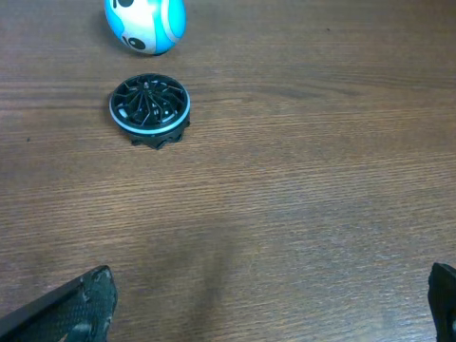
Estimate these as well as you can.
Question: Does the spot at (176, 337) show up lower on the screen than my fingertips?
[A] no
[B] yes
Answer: [B]

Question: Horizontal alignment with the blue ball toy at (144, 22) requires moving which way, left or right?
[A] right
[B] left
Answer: [B]

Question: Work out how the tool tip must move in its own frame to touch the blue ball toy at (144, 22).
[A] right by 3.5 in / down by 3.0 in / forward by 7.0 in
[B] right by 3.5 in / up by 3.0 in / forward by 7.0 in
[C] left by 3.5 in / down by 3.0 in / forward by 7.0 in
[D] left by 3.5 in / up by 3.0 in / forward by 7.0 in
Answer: [D]

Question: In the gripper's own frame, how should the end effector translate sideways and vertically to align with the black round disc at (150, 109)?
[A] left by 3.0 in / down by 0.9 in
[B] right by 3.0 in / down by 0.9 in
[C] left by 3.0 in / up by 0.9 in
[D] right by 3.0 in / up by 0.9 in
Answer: [C]

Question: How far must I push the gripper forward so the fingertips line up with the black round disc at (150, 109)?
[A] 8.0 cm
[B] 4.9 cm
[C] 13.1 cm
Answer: [C]

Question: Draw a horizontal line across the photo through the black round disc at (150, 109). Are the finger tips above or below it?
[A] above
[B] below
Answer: [B]

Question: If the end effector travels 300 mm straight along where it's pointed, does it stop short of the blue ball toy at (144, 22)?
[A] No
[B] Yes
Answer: [A]

